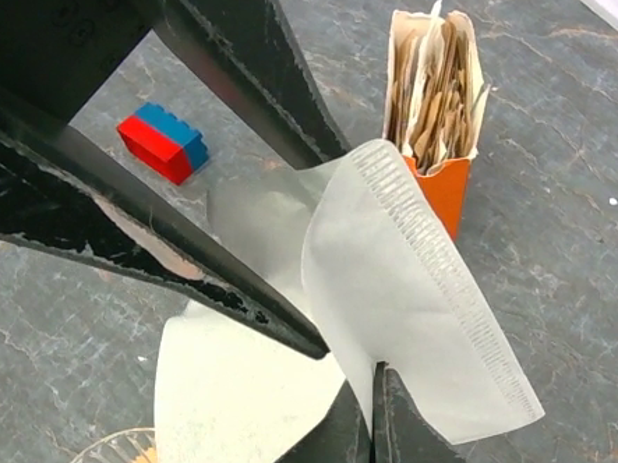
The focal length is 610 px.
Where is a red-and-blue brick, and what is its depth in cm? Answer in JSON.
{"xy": [159, 137], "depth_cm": 50.3}
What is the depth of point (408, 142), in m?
0.37
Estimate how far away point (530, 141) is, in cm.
53.6
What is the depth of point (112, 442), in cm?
42.1
